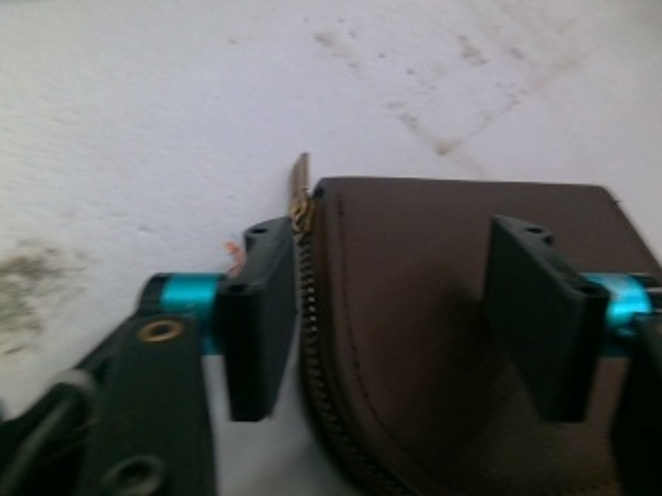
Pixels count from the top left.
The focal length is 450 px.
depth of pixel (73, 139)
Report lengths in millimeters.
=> 132 mm.
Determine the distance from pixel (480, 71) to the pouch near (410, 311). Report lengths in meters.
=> 0.147 m.
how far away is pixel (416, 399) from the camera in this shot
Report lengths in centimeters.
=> 9.8 cm.
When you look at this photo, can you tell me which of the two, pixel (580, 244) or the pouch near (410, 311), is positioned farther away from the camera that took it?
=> Pixel (580, 244).
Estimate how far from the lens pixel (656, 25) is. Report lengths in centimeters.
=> 30.3 cm.
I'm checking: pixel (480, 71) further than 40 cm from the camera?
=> Nope.
